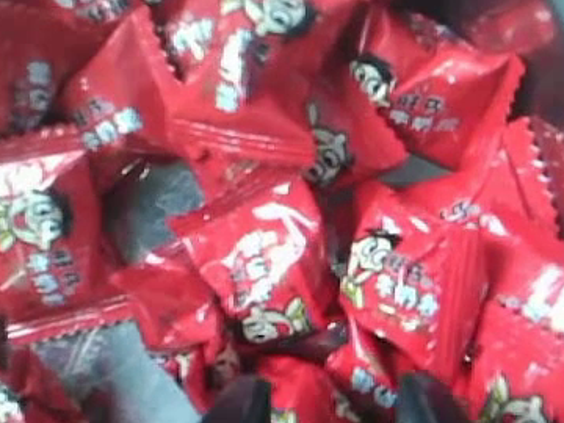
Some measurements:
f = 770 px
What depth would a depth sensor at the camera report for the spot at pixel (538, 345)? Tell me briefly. Depth: 12.8cm.
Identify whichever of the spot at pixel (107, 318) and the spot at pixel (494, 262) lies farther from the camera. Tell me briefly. The spot at pixel (107, 318), by depth.
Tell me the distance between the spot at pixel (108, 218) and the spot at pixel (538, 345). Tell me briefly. They're about 9.4cm apart.
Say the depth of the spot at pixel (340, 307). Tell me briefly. Maybe 15.3cm.
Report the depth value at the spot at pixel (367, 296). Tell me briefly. Around 14.4cm.
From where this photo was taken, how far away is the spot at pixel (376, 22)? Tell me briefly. Looks like 14.4cm.
